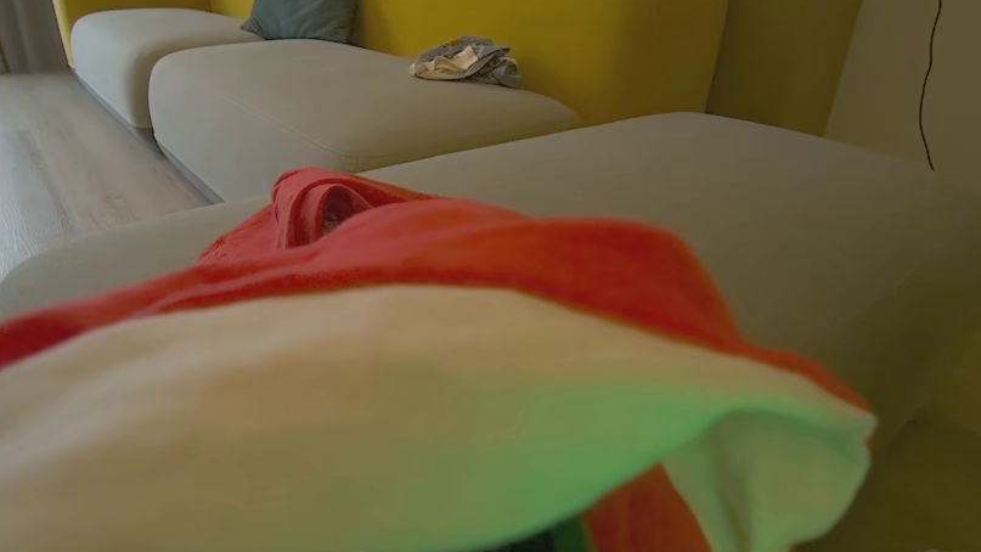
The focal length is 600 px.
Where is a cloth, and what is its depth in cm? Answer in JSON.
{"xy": [472, 58], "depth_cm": 113.4}
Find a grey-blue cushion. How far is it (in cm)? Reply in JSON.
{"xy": [305, 1], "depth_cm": 168.6}
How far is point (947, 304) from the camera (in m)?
0.55
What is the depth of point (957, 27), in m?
1.09
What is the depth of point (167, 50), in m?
1.69
